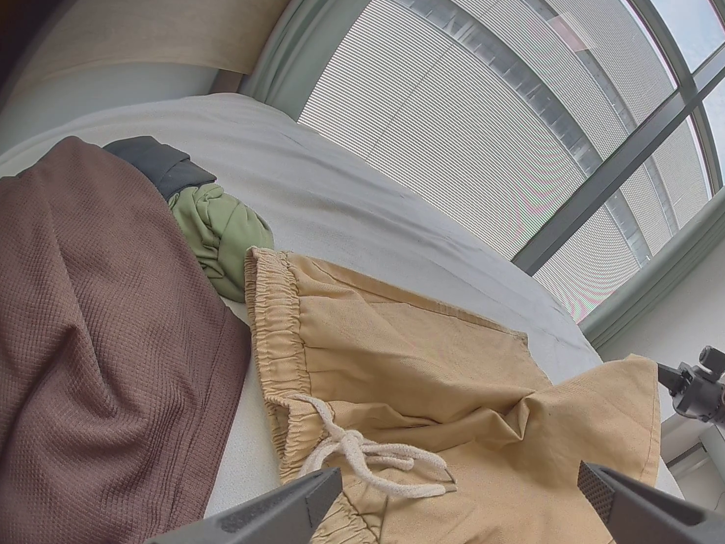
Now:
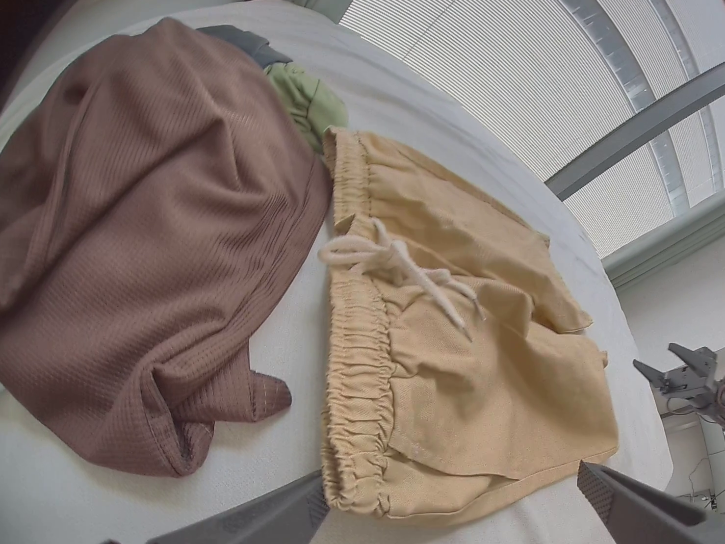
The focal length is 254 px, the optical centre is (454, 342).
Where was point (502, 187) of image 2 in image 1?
[469, 285]
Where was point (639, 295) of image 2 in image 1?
[623, 349]
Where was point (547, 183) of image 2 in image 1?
[514, 260]
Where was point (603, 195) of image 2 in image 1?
[570, 262]
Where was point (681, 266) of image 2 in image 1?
[657, 311]
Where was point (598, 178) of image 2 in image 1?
[563, 246]
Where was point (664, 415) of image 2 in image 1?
[674, 460]
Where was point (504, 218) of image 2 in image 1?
[474, 328]
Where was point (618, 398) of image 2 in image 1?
hidden
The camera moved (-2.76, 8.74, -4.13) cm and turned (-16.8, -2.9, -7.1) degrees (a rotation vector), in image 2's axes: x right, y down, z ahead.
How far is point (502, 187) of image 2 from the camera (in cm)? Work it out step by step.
Match in image 1: (469, 285)
Lens distortion: too large to triangulate
Depth by eye: about 51.7 cm
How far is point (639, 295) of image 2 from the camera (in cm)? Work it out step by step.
Match in image 1: (623, 349)
Lens distortion: too large to triangulate
Depth by eye: about 171.4 cm
